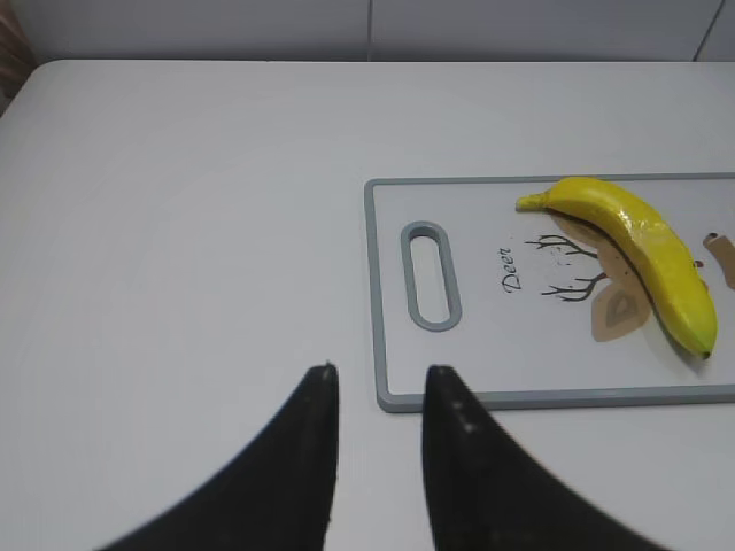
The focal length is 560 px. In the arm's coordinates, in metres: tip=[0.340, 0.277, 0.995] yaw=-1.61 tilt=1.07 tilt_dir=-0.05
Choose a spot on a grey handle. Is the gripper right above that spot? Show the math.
Grey handle: at (430, 230)
Spot straight below the gripper: below the picture
Offset right in the picture ≈ 0.054 m
Offset up in the picture ≈ 0.283 m
Picture right, in the arm's axes = (cos(yaw), sin(yaw)) = (cos(-1.61), sin(-1.61)) = (-0.039, -0.999)
Picture up, in the arm's axes = (-sin(yaw), cos(yaw)) = (0.999, -0.039)
Move = offset right × picture right + offset up × picture up = 0.054 × (-0.039, -0.999) + 0.283 × (0.999, -0.039) = (0.281, -0.065) m
Target = tip + move = (0.340, 0.277) + (0.281, -0.065) = (0.621, 0.212) m
Length of the move = √(0.281² + (-0.065)²) = 0.288 m
Lined up (within 0.02 m)? 0.288 ≥ 0.02, so no
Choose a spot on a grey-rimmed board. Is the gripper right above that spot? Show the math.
Grey-rimmed board: at (521, 344)
Spot straight below the gripper: below the picture
Offset right in the picture ≈ 0.113 m
Offset up in the picture ≈ 0.169 m
Picture right, in the arm's axes = (cos(yaw), sin(yaw)) = (cos(-1.61), sin(-1.61)) = (-0.039, -0.999)
Picture up, in the arm's axes = (-sin(yaw), cos(yaw)) = (0.999, -0.039)
Move = offset right × picture right + offset up × picture up = 0.113 × (-0.039, -0.999) + 0.169 × (0.999, -0.039) = (0.164, -0.119) m
Target = tip + move = (0.340, 0.277) + (0.164, -0.119) = (0.504, 0.158) m
Length of the move = √(0.164² + (-0.119)²) = 0.203 m
Lined up (within 0.02 m)? 0.203 ≥ 0.02, so no
